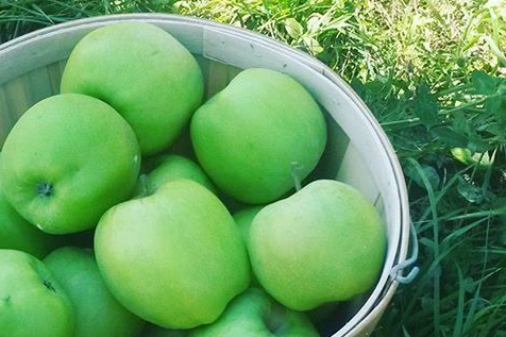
Estimate depth: the apple with shiny skin @ x=172, y=255.
Options: 0.656 meters | 1.124 meters | 0.383 meters
Answer: 0.656 meters
distance camera the metal handle loop @ x=407, y=262
Options: 0.638 meters | 1.050 meters
Answer: 0.638 meters
Estimate depth: pixel x=302, y=247.
Options: 1.428 meters | 0.657 meters | 3.106 meters | 0.302 meters
Answer: 0.657 meters
Check: pixel x=12, y=167 nearer than 0.5 meters to camera?
Options: No | Yes
Answer: No
Distance of pixel x=33, y=73 from the lens?
Options: 1.643 meters | 0.786 meters | 0.376 meters
Answer: 0.786 meters
